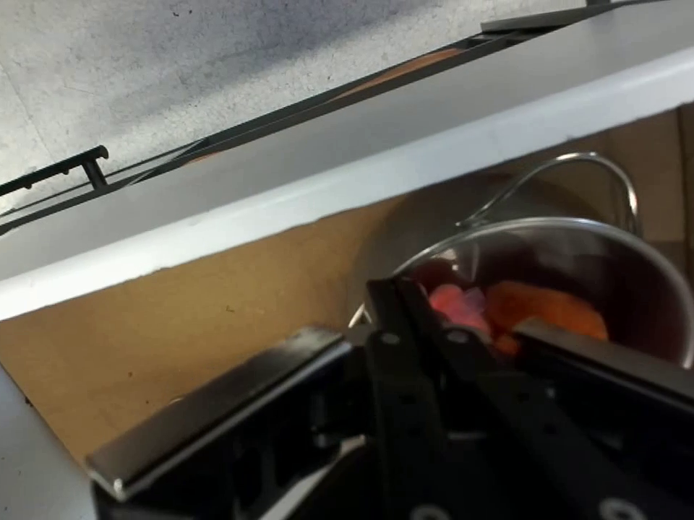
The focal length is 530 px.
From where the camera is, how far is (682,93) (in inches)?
5.05

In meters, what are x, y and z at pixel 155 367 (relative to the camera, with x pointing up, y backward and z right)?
(-0.052, -0.251, -0.093)

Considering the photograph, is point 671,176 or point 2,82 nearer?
point 671,176

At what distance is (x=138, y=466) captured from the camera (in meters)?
0.08

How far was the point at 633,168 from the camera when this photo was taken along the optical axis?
0.681ft

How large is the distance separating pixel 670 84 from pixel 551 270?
9.2 centimetres

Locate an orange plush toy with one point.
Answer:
(545,308)

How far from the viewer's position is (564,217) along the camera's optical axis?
20.7 centimetres

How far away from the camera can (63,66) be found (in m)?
0.66

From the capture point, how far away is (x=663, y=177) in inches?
8.19

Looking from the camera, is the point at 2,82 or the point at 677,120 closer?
the point at 677,120

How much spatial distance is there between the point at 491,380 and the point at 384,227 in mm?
123

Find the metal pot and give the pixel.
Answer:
(645, 288)

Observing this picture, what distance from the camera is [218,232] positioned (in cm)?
15.0

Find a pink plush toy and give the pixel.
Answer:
[457,305]

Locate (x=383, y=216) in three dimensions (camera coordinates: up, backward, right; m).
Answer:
(0.018, -0.219, 0.015)

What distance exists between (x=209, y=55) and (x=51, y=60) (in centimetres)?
20.7

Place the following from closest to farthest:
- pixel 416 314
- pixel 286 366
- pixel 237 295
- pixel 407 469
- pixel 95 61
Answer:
pixel 407 469 → pixel 286 366 → pixel 416 314 → pixel 237 295 → pixel 95 61

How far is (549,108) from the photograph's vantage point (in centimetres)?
13.2

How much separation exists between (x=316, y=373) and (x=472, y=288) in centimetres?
11.5
